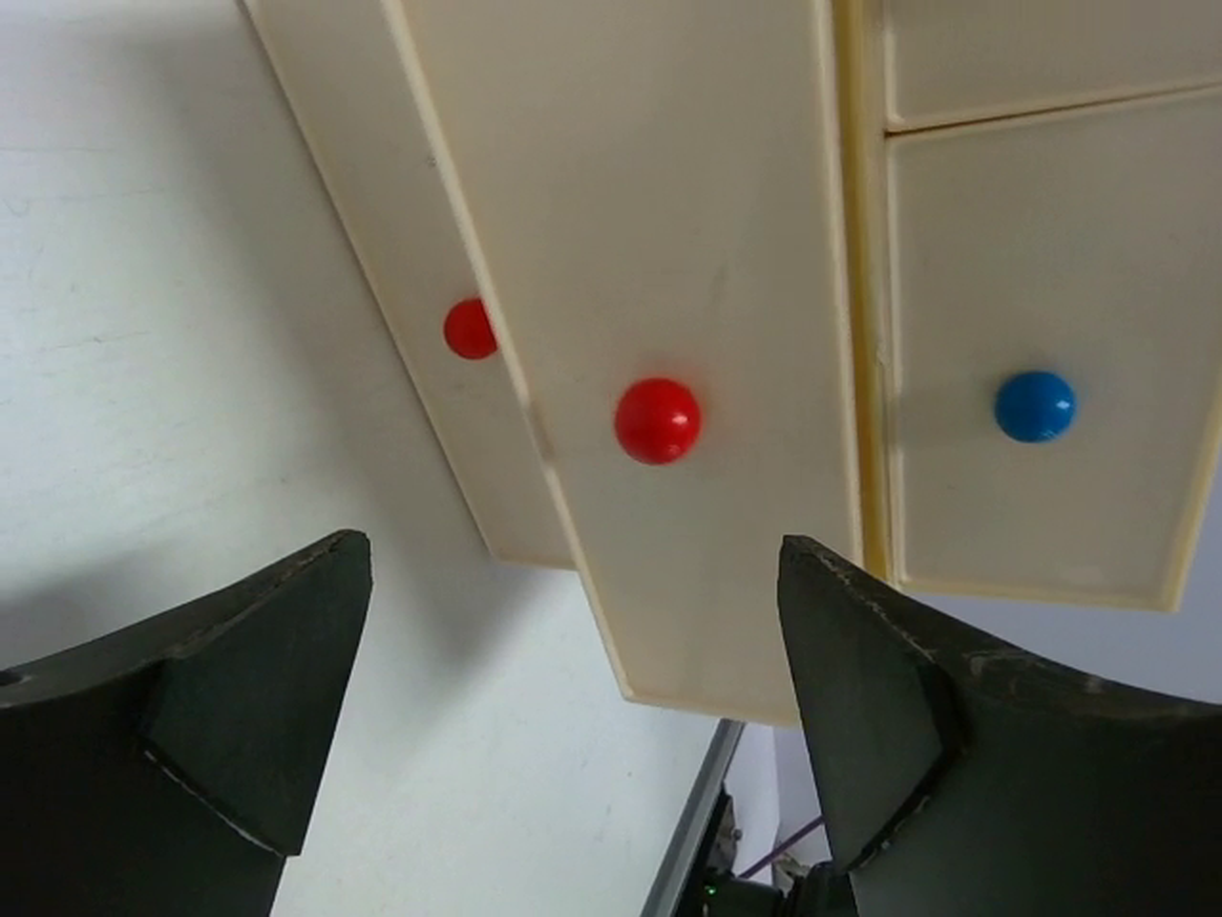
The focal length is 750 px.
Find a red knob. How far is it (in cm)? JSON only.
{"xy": [653, 419], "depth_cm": 16.4}
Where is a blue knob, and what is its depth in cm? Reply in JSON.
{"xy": [1033, 405], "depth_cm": 19.4}
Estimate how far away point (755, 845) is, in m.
0.793
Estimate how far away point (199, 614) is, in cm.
9.9
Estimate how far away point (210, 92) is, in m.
0.194
